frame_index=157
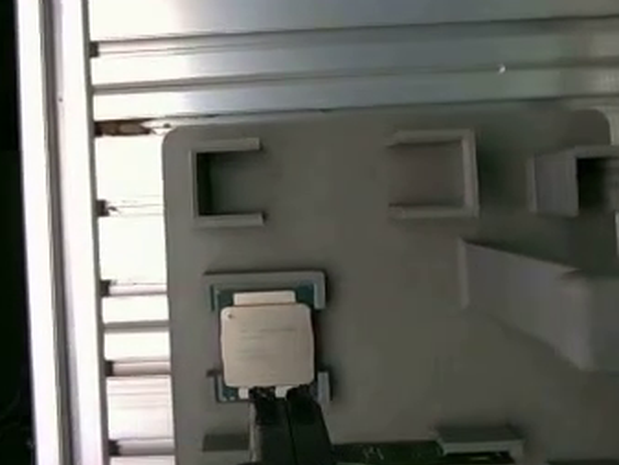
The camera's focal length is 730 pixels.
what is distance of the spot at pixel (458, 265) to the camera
approx. 0.364m
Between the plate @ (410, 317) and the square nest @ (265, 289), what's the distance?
approx. 0.072m
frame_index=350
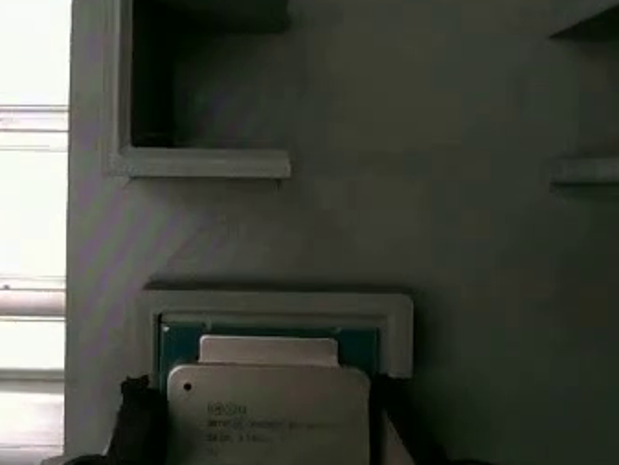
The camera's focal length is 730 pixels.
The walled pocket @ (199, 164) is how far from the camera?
approx. 0.125m
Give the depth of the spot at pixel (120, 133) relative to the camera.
approx. 0.122m
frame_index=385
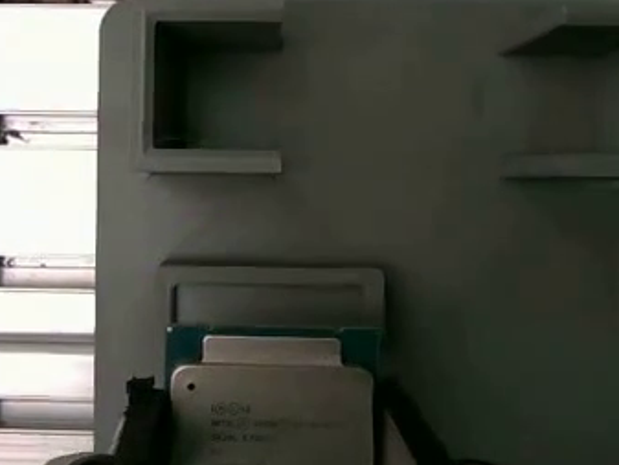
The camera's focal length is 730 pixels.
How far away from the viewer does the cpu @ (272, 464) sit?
approx. 0.155m
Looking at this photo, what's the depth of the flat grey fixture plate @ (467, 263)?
approx. 0.203m
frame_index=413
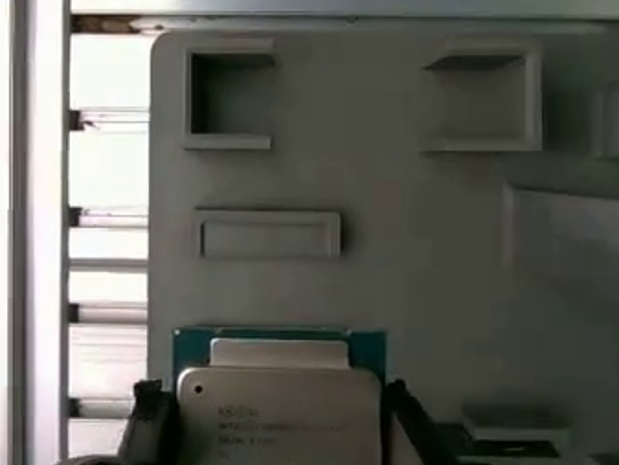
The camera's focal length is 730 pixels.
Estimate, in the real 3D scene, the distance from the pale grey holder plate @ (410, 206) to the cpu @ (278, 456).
approx. 0.161m
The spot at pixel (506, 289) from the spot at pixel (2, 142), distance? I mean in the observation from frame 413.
approx. 0.213m
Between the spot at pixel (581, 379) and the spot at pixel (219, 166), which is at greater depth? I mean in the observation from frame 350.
the spot at pixel (581, 379)
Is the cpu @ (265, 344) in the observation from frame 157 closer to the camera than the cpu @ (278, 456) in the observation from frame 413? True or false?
false
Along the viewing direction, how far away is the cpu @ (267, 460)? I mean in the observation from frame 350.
approx. 0.155m
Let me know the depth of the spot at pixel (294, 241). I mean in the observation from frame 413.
approx. 0.283m
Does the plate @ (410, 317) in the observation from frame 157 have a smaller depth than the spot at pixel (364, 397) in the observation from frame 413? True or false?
false
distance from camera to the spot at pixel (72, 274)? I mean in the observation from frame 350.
approx. 0.162m
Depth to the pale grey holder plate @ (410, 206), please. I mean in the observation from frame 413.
approx. 0.298m
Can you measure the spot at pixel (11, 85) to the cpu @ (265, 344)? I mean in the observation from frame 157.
approx. 0.955m
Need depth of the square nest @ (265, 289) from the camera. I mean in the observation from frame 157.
approx. 0.348m
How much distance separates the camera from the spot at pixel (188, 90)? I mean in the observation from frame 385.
approx. 0.192m
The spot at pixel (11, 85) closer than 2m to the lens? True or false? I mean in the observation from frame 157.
true
